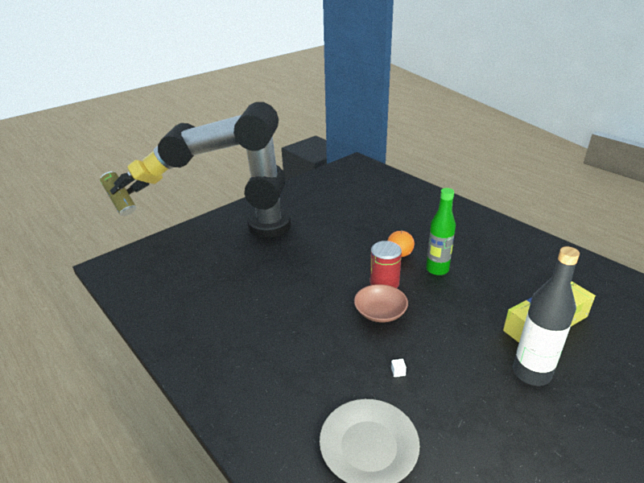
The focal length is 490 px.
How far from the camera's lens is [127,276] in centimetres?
130.9

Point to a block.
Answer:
[398,368]

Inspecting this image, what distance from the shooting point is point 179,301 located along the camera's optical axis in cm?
121.9

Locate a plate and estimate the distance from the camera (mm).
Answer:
(369,442), 880 mm

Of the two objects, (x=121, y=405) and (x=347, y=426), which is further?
(x=121, y=405)

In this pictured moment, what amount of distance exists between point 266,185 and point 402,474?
2.665 feet

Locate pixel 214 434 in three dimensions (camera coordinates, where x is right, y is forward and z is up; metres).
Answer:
(-0.199, 0.907, -0.356)

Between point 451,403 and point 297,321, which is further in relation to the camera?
point 297,321

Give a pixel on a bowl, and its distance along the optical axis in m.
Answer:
(381, 303), 1.187 m

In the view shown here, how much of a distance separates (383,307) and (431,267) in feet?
0.635

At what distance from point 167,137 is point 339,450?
3.157ft

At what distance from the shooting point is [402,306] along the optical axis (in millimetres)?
1158

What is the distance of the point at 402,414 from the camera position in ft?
2.978

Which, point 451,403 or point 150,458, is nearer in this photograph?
point 451,403

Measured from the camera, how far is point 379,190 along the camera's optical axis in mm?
1663

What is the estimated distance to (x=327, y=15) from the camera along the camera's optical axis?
231.6 centimetres

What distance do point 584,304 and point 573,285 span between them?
54 millimetres

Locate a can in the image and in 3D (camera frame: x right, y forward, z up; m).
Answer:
[385, 263], at (0.153, 1.171, -0.053)

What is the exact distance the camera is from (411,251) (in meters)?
1.331

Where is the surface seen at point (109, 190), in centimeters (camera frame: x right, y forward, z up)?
(-63.2, 146.3, 15.2)

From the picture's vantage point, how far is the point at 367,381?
997 millimetres
